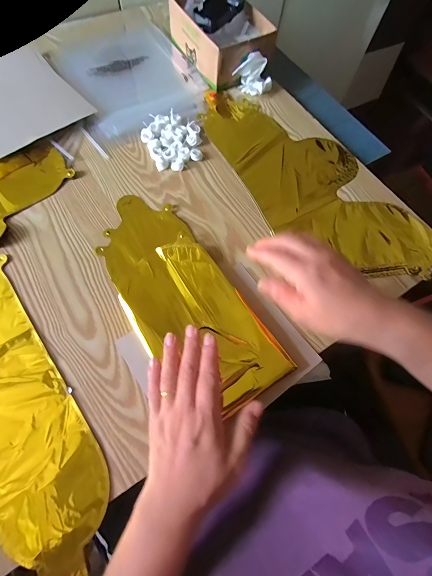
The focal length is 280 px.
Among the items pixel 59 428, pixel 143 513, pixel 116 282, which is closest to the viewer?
pixel 143 513

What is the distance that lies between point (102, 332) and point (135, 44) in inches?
23.53

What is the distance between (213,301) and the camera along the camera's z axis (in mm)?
353

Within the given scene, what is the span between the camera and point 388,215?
1.434 feet

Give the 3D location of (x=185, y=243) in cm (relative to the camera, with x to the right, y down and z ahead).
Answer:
(-4.2, -6.1, 38.3)

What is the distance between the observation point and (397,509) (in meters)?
0.186

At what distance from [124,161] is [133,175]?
0.035 m

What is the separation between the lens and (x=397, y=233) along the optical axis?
42.0 centimetres

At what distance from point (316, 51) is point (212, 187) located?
3.829 feet

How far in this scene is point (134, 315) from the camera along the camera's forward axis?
0.344m

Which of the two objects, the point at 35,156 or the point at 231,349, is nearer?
the point at 231,349

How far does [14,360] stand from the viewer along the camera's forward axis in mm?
320

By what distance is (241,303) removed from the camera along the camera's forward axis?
13.86 inches

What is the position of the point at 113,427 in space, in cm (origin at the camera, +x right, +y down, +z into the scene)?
(-11.1, 15.1, 30.3)

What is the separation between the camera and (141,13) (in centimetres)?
63.0

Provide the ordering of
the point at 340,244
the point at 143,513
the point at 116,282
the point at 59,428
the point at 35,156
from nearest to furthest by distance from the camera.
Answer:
1. the point at 143,513
2. the point at 59,428
3. the point at 116,282
4. the point at 340,244
5. the point at 35,156

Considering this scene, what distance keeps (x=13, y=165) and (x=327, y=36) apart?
1.281 m

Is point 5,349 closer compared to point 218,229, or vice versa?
point 5,349

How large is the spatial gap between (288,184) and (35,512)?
510 millimetres

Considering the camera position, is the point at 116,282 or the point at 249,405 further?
the point at 116,282

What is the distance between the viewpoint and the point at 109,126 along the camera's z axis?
0.477 m

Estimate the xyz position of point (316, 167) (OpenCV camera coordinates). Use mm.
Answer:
(168, -201, 464)

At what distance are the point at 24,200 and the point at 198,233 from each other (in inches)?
10.24
